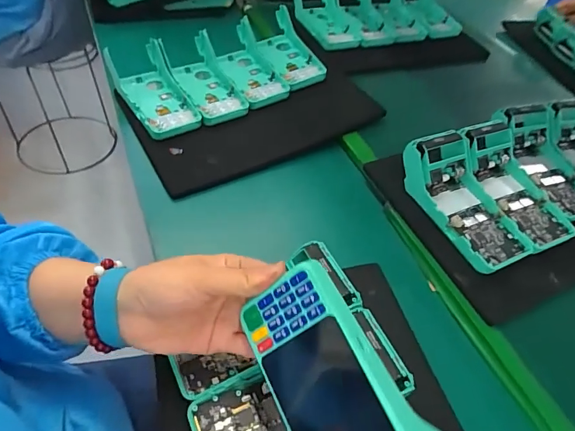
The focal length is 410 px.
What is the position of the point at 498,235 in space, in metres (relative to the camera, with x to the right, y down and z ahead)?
(0.244, 0.023, 0.471)

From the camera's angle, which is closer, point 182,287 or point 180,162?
point 182,287

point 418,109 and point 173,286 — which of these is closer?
point 173,286

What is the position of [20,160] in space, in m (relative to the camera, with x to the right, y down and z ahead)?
(-1.007, -0.206, 1.556)

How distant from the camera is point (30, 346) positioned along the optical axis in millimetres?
318

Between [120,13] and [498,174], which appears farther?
[120,13]

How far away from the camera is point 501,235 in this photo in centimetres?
47.2

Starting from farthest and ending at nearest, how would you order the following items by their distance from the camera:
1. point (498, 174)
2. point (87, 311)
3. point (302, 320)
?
point (498, 174) → point (87, 311) → point (302, 320)

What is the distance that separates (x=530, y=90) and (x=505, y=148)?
41.4cm

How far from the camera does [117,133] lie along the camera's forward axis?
1672mm

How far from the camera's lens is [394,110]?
805mm

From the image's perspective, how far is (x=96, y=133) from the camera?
5.570ft

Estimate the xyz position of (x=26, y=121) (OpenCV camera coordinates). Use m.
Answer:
(-0.964, -0.346, 1.524)

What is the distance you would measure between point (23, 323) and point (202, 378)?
14.4 centimetres

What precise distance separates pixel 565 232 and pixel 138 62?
78.8 centimetres

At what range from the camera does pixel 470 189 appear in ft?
1.70

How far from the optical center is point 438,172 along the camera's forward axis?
0.48 metres

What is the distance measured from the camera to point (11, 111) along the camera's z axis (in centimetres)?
149.9

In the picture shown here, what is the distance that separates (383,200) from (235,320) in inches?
11.12

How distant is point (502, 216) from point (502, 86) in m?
0.46

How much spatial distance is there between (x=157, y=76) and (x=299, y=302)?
510mm

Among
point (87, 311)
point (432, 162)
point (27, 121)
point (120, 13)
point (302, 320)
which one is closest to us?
point (302, 320)

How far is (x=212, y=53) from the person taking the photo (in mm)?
692
